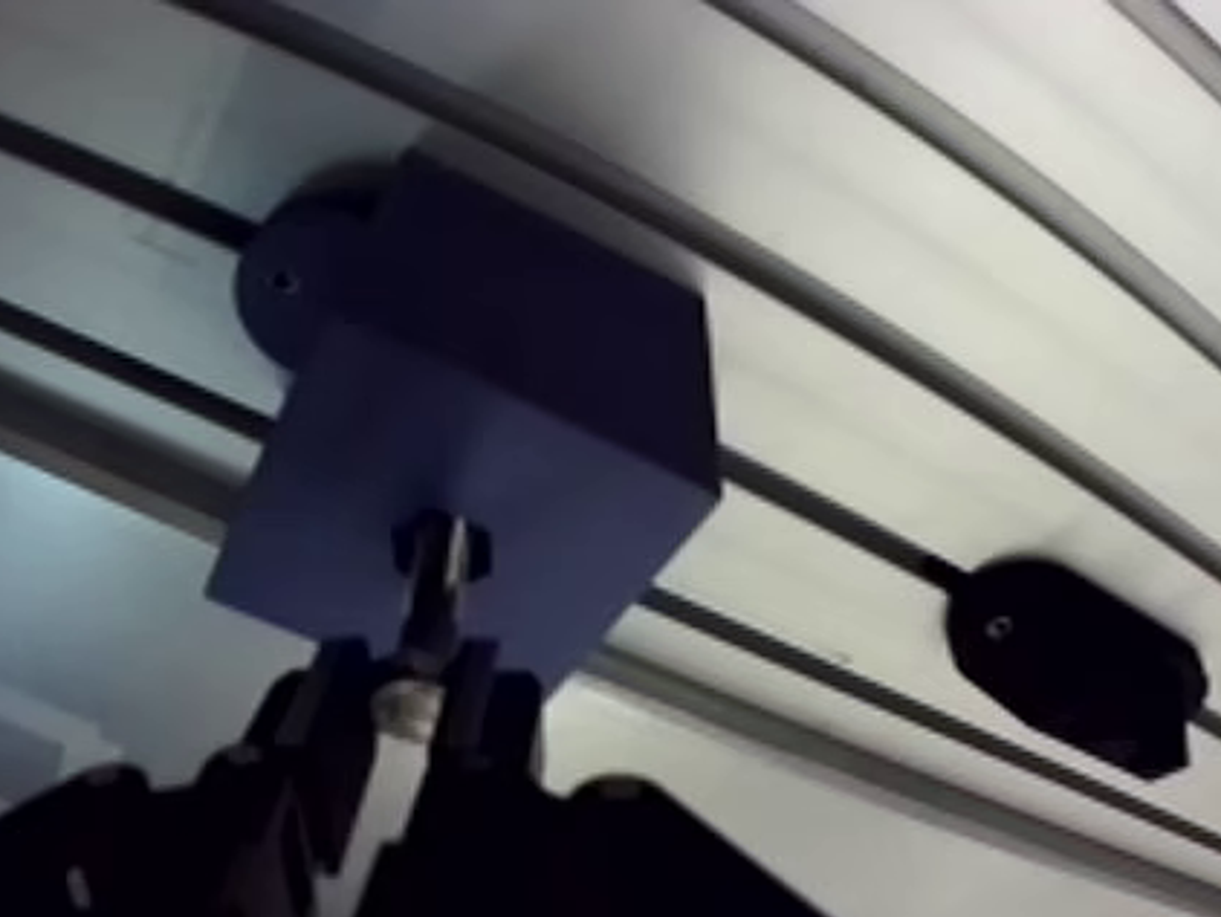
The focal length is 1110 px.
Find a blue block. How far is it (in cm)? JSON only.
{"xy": [490, 348], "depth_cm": 18.5}
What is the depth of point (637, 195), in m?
0.232
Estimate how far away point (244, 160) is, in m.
0.219
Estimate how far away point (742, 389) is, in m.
0.260
